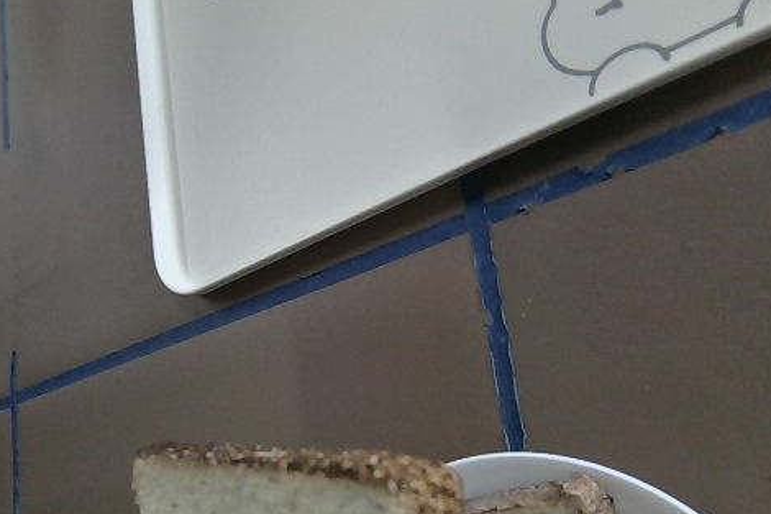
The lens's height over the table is 28.7 cm.
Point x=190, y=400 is 0.0 cm above the table.
